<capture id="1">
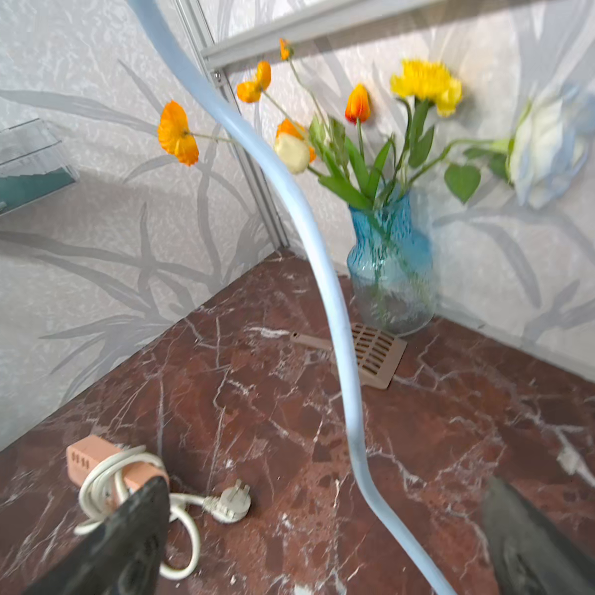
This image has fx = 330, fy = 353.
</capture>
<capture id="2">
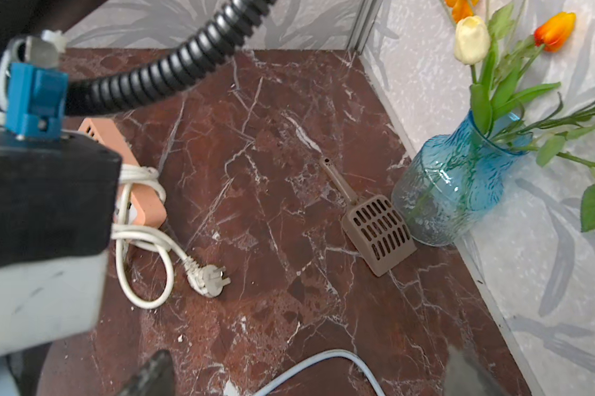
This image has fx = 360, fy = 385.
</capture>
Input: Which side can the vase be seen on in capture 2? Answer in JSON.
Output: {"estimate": "right"}
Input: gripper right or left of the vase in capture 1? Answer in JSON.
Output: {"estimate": "left"}
